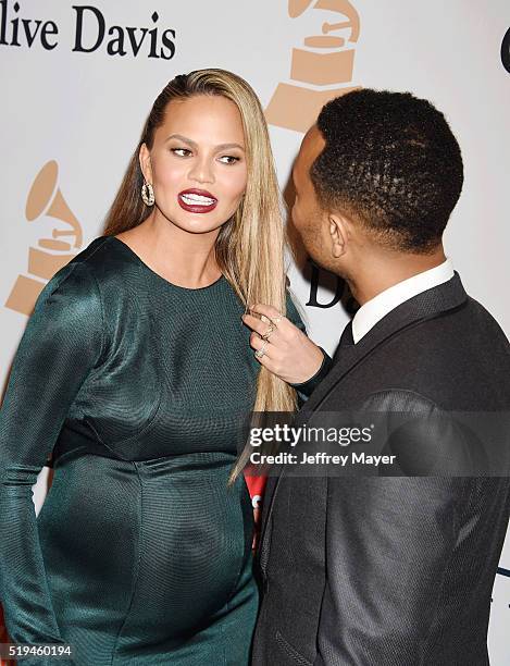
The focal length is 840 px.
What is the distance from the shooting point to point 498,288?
84.7 inches

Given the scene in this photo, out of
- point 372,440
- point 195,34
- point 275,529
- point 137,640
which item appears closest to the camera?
point 372,440

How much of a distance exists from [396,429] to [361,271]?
11.9 inches

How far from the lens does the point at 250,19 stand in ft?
6.90

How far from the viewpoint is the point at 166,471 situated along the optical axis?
155cm

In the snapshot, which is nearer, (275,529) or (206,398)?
(275,529)

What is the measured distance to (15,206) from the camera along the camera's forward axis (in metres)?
2.23

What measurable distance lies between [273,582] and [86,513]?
400mm

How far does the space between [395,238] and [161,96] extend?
2.17ft

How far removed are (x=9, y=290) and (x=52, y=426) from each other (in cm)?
93

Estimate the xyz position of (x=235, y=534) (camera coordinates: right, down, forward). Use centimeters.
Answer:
(-4, 40, 164)

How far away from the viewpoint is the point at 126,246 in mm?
1598

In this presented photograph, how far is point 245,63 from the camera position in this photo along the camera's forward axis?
2.12 meters

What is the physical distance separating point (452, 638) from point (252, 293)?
81 cm

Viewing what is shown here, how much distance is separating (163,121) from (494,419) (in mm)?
863

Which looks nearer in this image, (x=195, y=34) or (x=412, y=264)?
(x=412, y=264)

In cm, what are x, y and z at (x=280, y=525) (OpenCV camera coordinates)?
(4, 30, 129)

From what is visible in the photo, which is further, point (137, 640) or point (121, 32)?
point (121, 32)

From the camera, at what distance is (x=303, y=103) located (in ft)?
6.92

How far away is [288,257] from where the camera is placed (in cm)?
217

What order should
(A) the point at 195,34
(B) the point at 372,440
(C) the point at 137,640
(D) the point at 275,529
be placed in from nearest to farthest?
(B) the point at 372,440 → (D) the point at 275,529 → (C) the point at 137,640 → (A) the point at 195,34

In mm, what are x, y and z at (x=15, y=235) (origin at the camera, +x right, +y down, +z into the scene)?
(-642, -261, 2244)

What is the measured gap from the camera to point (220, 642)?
1668mm
